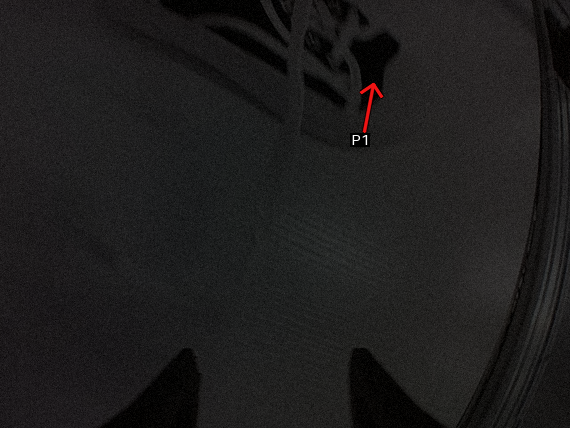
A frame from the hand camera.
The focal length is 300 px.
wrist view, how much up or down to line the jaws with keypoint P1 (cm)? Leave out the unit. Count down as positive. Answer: -8.4
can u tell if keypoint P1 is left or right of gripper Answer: right
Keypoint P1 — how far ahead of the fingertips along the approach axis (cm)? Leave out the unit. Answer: 12.3
